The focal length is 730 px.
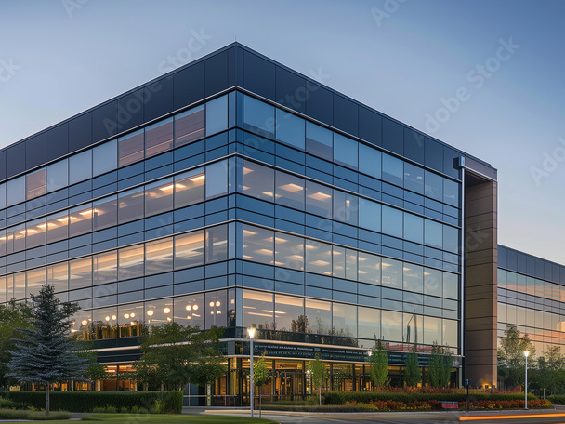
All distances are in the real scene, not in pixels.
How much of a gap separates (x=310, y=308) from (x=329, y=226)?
5.89m

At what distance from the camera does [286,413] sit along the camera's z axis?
41.0 meters

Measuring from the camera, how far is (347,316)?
52.2m

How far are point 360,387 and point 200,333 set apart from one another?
658 inches

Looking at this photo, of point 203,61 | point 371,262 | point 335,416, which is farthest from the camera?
point 371,262

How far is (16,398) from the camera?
41.6 meters

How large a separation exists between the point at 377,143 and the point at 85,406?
28876mm

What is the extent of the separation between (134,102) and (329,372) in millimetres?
22970

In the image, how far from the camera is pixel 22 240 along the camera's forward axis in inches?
2263

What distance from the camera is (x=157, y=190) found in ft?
157

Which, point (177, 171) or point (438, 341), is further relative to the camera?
point (438, 341)

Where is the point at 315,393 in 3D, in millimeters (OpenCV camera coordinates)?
(2106, 11725, 47195)

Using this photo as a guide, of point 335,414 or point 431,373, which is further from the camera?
point 431,373

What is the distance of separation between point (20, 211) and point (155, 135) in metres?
16.6

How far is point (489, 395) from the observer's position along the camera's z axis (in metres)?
55.3

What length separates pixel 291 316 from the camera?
47.2 metres

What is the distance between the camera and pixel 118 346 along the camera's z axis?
49.5 m

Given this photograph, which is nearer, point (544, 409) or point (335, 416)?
point (335, 416)

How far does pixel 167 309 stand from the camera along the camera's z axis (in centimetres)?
4671

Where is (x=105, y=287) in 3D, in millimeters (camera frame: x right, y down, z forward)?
(-12708, 5447, 51258)

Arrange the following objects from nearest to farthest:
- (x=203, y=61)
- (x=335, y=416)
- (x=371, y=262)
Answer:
(x=335, y=416) < (x=203, y=61) < (x=371, y=262)

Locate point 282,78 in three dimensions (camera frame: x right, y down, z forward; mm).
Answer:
(-53, -8631, 47315)

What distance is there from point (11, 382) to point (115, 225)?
42.1 ft
